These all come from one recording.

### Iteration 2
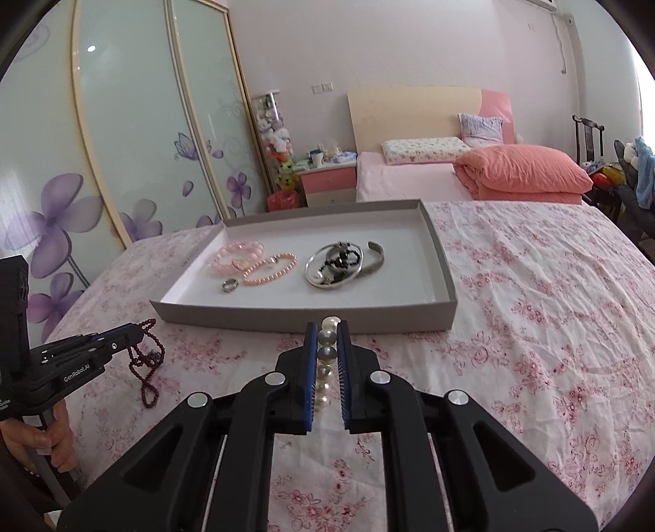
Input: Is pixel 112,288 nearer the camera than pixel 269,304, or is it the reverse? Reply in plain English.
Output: Pixel 269,304 is closest.
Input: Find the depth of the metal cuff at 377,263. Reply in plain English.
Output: Approximately 27.0 centimeters.

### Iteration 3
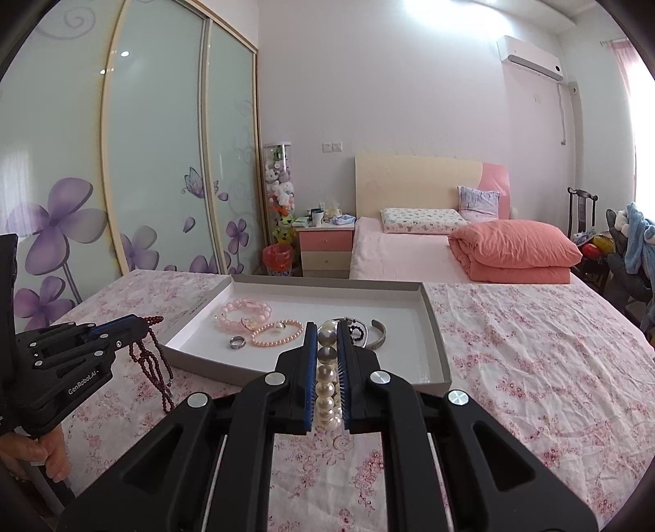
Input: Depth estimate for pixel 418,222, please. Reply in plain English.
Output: About 171.0 centimeters from the camera.
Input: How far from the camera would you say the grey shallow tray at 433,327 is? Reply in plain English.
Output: That's 27.9 centimeters.
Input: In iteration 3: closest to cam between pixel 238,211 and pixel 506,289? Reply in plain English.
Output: Pixel 506,289 is nearer.
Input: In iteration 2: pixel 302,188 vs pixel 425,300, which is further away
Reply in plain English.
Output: Pixel 302,188.
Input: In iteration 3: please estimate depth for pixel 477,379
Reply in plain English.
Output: Somewhere near 21.6 centimeters.
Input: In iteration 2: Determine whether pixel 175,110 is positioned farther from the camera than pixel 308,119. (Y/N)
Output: N
